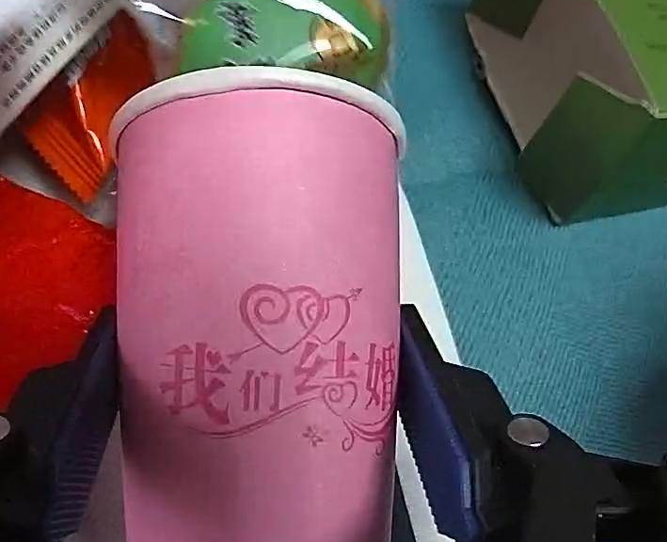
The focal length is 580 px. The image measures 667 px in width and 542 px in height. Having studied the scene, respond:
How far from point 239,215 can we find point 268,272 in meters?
0.010

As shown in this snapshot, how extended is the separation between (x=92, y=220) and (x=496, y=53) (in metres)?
0.157

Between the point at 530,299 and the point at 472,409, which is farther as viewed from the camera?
the point at 530,299

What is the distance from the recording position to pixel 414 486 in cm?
14.7

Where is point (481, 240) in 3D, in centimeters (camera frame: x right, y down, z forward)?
(4.7, -0.9, 17.9)

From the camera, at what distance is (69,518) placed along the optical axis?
0.074 metres

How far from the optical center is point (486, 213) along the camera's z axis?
183 millimetres

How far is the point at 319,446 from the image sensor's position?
0.092 meters

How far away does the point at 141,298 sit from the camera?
9.5cm

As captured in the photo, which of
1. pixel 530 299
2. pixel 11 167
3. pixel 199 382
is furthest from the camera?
pixel 530 299

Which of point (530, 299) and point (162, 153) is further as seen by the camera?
point (530, 299)

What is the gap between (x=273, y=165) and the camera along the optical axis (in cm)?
9.1

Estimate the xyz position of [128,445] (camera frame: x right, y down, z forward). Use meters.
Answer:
(-0.036, 0.033, 0.099)

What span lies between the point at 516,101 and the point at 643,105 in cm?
6.3

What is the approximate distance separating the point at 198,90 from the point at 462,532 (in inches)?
3.15

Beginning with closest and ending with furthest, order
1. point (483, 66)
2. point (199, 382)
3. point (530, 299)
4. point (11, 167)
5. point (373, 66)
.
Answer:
point (199, 382) → point (373, 66) → point (11, 167) → point (530, 299) → point (483, 66)

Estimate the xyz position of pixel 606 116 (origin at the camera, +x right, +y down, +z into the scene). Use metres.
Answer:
(0.079, -0.040, 0.147)

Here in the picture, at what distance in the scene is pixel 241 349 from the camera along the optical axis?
0.293 feet

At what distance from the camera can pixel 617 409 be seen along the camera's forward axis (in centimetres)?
16.8

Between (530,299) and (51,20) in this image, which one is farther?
(530,299)

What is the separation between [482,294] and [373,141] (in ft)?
0.284

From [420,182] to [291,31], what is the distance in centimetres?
8.5

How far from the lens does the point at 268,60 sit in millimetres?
106
